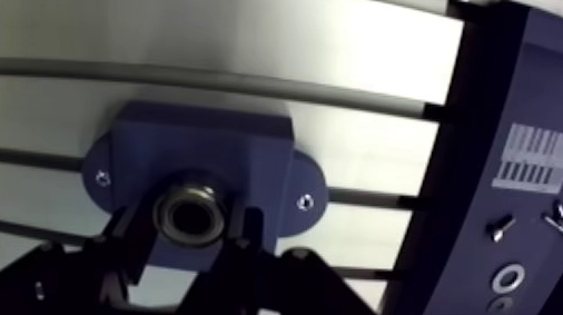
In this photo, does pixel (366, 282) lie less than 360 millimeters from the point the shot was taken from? yes
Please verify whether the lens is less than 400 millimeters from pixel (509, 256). yes
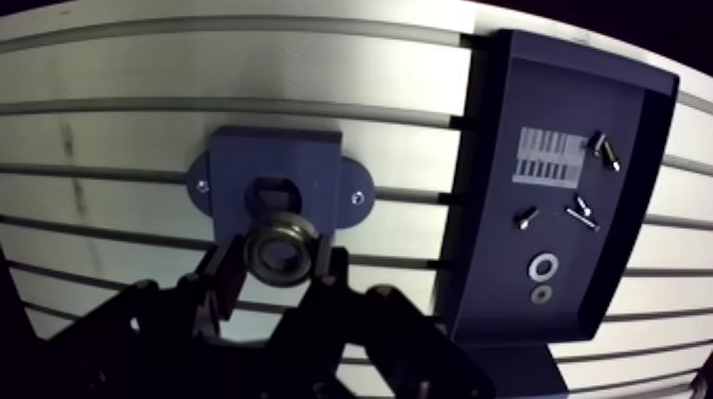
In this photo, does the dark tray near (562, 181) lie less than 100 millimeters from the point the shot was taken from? no
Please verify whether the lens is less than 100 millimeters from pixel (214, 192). no
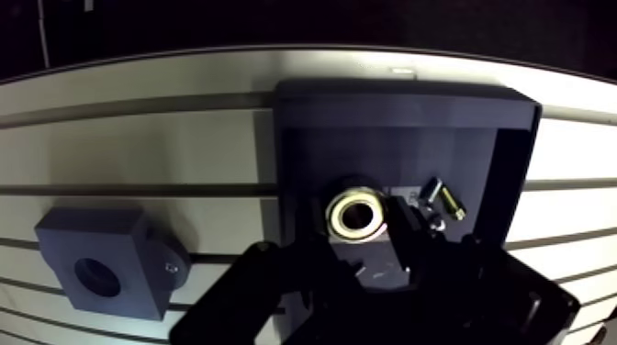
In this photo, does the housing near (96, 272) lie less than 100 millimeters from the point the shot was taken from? no
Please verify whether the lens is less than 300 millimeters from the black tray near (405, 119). yes
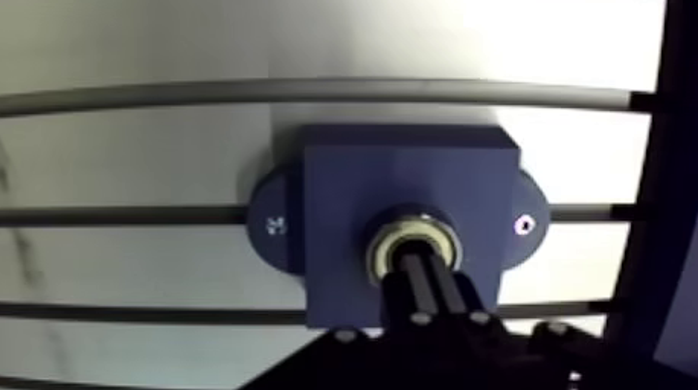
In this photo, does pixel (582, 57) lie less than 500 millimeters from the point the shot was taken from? yes
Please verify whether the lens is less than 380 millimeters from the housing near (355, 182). yes
